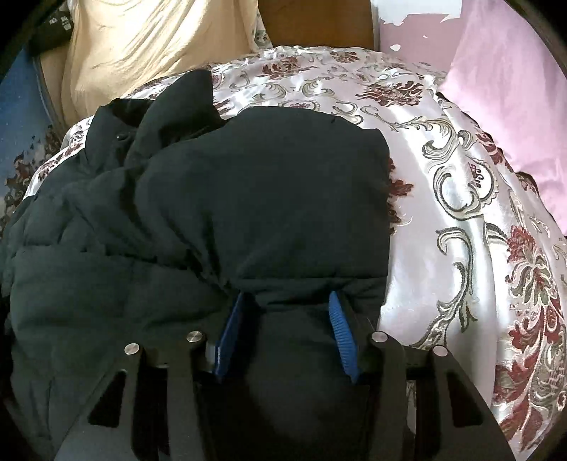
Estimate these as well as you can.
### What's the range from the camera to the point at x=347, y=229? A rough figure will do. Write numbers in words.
one hundred fifteen millimetres

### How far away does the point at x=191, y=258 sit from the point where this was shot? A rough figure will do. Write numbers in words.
one hundred twenty millimetres

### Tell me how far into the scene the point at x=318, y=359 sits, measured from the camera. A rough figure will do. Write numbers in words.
eighty-eight millimetres

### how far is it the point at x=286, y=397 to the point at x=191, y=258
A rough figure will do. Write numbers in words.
ninety millimetres

